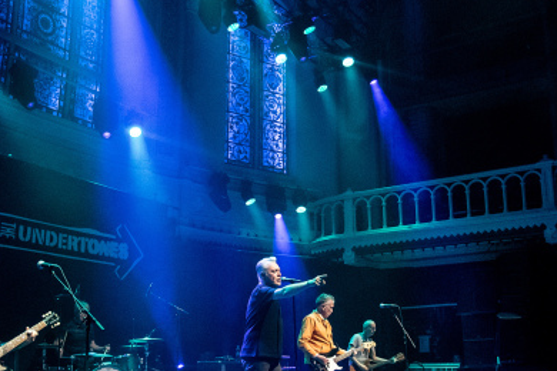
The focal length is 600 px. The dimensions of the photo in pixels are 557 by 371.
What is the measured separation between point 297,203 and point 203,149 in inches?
112

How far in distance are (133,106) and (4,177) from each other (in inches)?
145

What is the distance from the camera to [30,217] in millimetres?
8936

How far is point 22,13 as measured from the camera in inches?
416

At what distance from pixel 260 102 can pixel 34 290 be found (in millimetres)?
7868

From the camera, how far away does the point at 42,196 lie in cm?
916

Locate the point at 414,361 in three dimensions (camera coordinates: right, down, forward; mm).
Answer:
(3241, 4192, 14035)

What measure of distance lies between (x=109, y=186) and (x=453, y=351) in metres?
8.83

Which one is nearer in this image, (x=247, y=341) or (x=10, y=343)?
(x=10, y=343)

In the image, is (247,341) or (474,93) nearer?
(247,341)

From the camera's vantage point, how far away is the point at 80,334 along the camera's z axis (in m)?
8.53

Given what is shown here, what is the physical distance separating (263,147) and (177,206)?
3.30 metres

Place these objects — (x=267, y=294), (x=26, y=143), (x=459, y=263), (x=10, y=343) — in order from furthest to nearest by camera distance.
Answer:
(x=459, y=263) → (x=26, y=143) → (x=267, y=294) → (x=10, y=343)

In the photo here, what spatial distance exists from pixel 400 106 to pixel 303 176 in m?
3.56

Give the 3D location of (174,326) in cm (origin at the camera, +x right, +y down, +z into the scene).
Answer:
(-195, 266, 1119)

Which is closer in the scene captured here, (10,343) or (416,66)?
(10,343)

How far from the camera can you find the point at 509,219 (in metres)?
12.5

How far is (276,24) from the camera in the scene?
39.4 feet

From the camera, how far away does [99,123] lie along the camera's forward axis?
1074 centimetres

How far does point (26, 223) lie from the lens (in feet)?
29.0

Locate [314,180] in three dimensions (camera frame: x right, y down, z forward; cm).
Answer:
(93, -11, 1543)

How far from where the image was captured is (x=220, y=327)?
40.8 feet

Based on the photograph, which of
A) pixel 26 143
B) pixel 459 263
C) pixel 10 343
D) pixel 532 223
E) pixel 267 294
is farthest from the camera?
pixel 459 263
